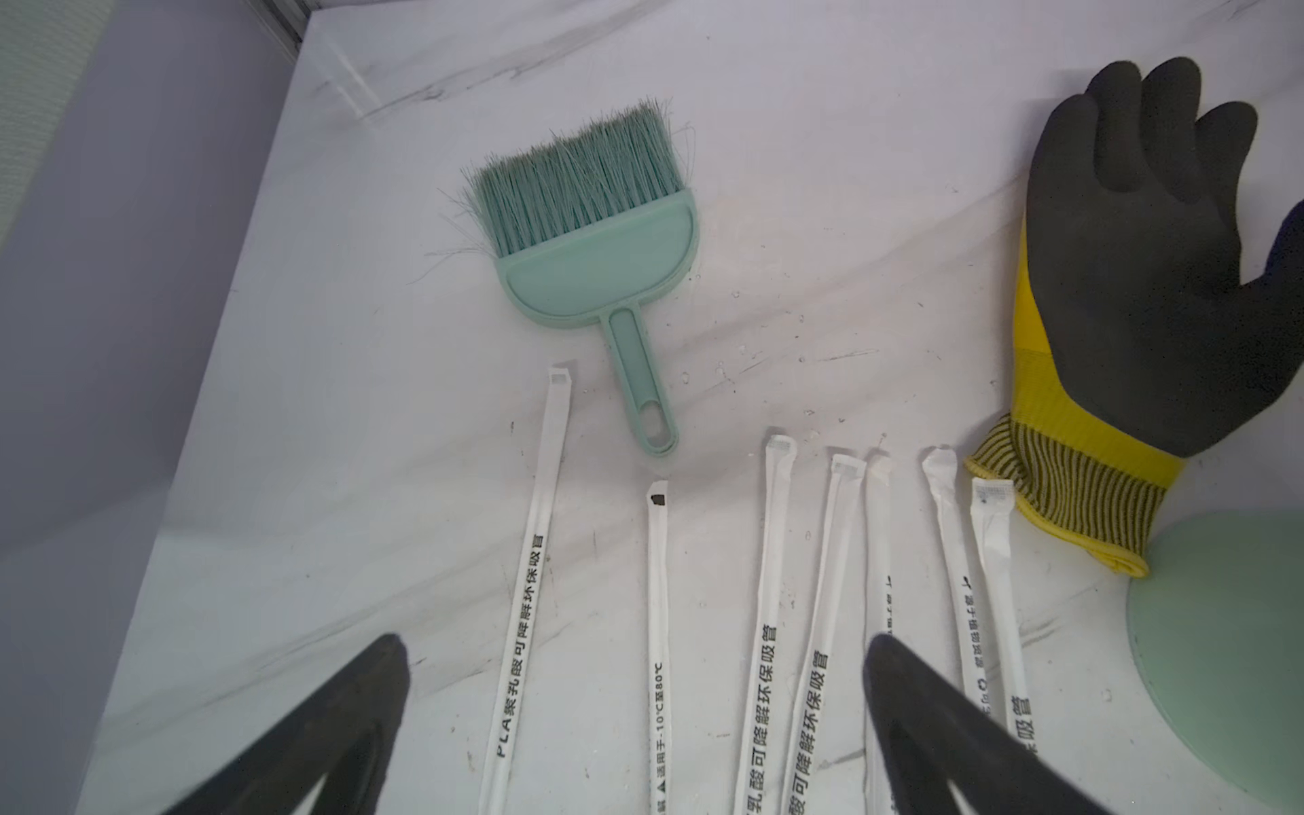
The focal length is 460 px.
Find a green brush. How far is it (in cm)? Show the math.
Location: (586, 213)
Edge pixels: (557, 138), (668, 451)
Size in the image = √((668 − 557)² + (451 − 138)²) = 332 px
Actual size ≈ 19.0 cm
Distance = focal length × actual size ÷ size in the image = 460 × 19.0 ÷ 332 = 26.3 cm
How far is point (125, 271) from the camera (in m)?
0.26
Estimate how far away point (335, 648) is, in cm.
22.7
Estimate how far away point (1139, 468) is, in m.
0.20
